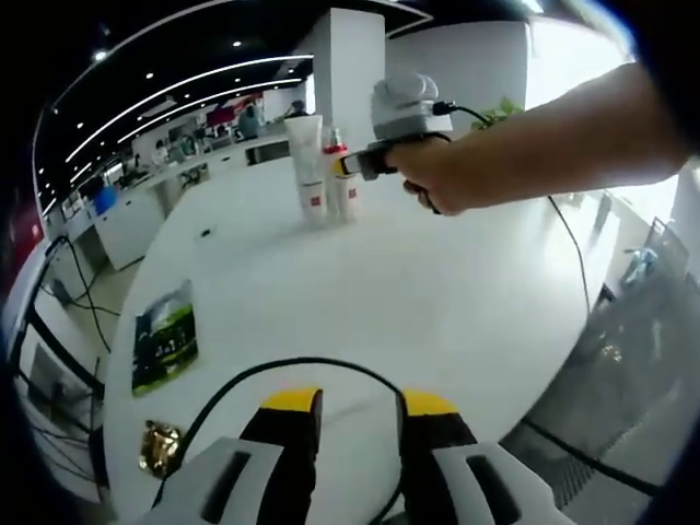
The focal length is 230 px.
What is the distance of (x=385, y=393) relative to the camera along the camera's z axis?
174mm

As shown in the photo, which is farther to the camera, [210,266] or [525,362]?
[210,266]

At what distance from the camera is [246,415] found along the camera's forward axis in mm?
155

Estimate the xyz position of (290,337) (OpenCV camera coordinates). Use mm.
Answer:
(-69, 51, 216)

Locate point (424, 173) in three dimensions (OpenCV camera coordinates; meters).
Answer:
(0.059, -0.103, 0.190)

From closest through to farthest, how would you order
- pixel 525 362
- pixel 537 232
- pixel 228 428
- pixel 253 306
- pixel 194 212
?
pixel 228 428 < pixel 525 362 < pixel 253 306 < pixel 537 232 < pixel 194 212

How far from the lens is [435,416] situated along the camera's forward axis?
0.081 metres

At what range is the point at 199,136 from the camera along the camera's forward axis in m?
3.186

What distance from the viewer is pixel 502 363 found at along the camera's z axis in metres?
0.185

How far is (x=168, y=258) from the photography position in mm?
337

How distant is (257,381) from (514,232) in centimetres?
48.2

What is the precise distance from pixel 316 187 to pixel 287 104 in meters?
5.430

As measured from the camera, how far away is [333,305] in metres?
0.247

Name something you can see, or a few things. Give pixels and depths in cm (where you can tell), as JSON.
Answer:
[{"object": "black cable", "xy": [295, 361]}, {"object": "green booklet", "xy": [163, 339]}, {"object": "tube", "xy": [307, 164], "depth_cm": 30.4}, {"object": "pump bottle", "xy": [338, 181], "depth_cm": 33.6}]

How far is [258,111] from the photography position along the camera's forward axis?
2.950 m

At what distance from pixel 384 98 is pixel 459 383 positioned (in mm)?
272

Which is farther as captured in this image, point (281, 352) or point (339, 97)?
point (339, 97)

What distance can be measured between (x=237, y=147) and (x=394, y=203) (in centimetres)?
256.2
